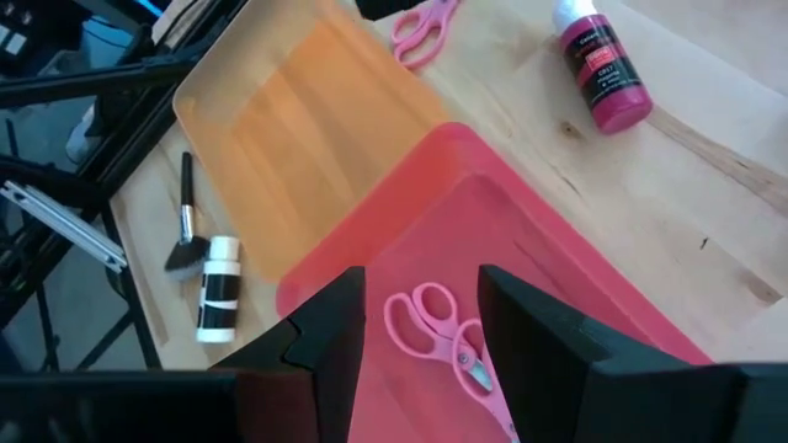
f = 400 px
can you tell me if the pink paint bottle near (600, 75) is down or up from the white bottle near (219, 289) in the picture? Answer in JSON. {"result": "up"}
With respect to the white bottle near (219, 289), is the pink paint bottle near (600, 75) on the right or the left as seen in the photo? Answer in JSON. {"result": "right"}
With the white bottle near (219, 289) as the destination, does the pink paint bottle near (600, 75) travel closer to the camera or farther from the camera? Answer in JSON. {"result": "farther"}
